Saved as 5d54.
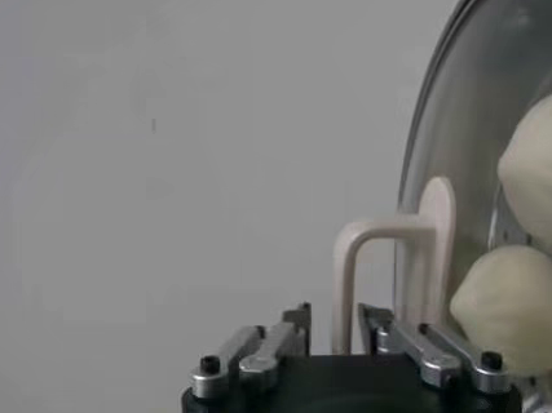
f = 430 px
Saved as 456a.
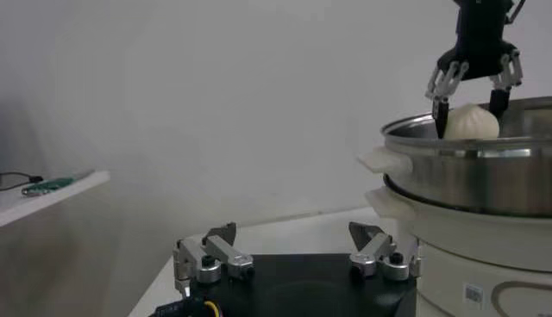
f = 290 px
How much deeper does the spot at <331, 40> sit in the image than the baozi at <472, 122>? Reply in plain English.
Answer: 9.1 in more distance.
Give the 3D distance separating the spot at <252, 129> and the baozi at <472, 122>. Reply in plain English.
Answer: 17.3 in or so.
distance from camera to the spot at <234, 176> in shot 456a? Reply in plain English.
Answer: Maybe 28.1 in.
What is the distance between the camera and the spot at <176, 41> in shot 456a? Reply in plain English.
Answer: Maybe 25.6 in.
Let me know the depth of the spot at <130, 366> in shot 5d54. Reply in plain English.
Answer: Looks like 19.8 in.
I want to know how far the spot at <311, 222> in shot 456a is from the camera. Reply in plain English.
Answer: Looks like 26.7 in.
